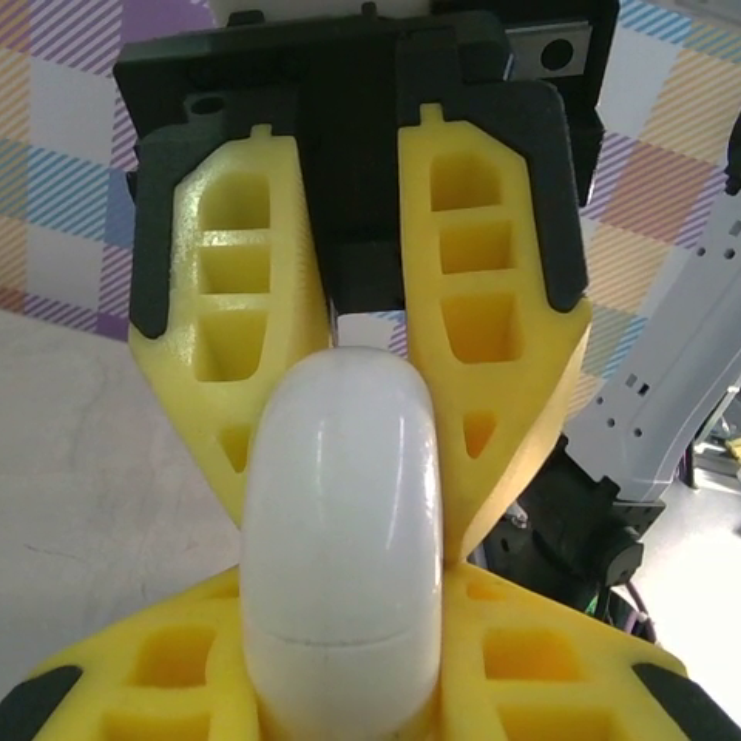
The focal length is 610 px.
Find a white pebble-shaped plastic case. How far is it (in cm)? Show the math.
Position in the image: (343, 541)
Edge pixels: (243, 544), (440, 544)
Size in the image = 440 − 243 = 197 px
Real size ≈ 1.9 cm
Distance = focal length × real size / size in the image = 610 × 1.9 / 197 = 5.9 cm
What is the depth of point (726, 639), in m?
0.519
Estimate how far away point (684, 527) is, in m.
0.651
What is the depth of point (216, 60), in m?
0.106
